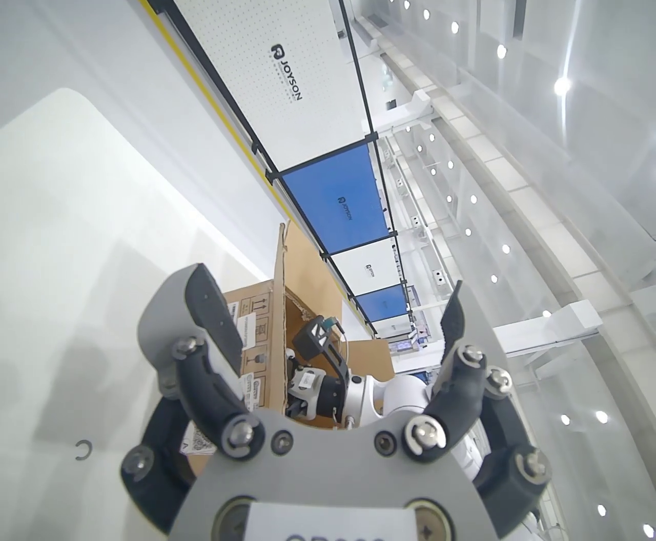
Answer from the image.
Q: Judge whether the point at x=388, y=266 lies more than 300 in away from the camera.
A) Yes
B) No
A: B
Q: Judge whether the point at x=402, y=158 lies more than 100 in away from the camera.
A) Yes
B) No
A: A
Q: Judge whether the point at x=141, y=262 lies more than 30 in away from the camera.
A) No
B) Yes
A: A
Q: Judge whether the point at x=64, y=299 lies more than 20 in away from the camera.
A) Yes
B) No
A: B
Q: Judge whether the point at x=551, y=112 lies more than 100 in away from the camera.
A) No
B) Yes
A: B
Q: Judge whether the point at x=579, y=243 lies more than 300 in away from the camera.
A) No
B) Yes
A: A
